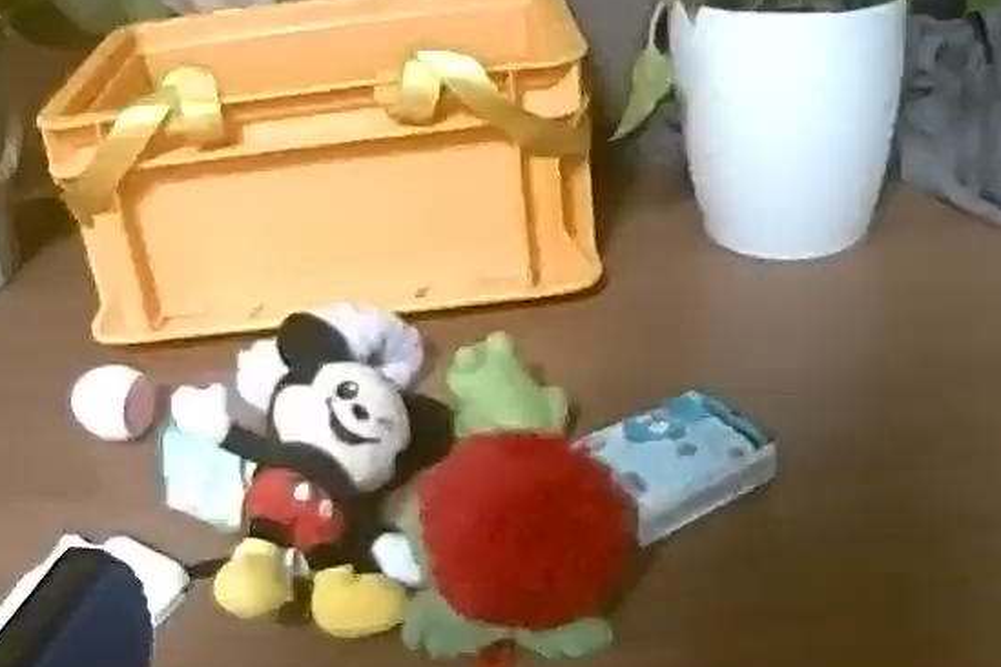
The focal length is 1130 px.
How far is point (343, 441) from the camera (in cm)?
44.7
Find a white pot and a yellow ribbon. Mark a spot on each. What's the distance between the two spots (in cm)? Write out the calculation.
White pot: pixel (790, 99), depth ≈ 59.2 cm
Yellow ribbon: pixel (183, 99), depth ≈ 52.6 cm
Offset across the image ≈ 30.7 cm
Depth offset = 59.2 − 52.6 = 6.6 cm
Straight-line distance = √(offset across the image² + depth offset²) = √(30.7² + 6.6²) = 31.4 cm
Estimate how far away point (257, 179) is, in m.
0.56
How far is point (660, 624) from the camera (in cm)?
40.3
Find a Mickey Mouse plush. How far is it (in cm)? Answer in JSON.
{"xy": [343, 436], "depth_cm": 44.7}
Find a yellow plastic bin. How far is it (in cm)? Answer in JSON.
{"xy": [394, 148], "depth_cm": 56.9}
